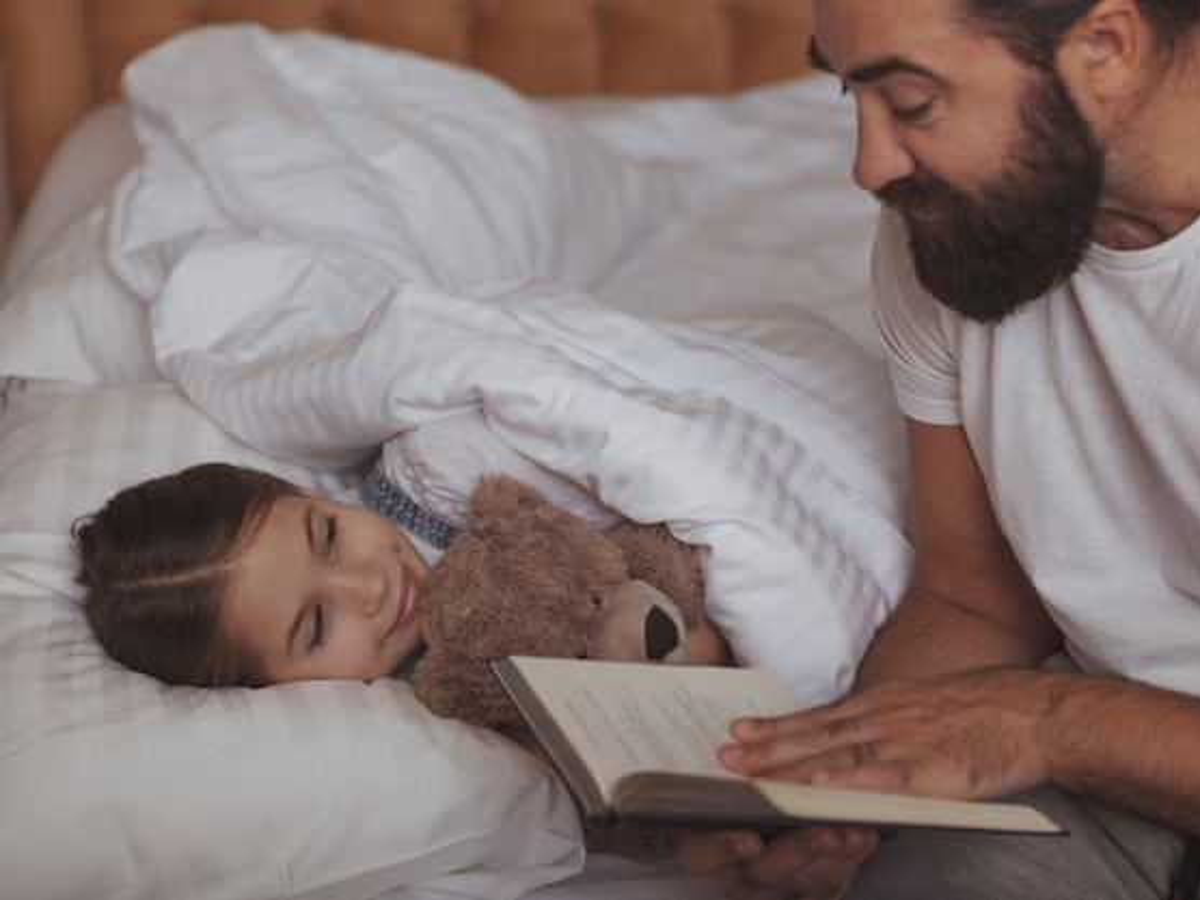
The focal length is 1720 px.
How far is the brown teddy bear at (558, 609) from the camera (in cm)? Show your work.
Edge pixels: (587, 522), (589, 849)
Physical size ~ 25.2 cm
Size in the image = sqrt((589 - 587)**2 + (849 - 522)**2) = 327 px
Distance from the camera = focal length * physical size / size in the image = 1720 * 25.2 / 327 = 132.6 cm
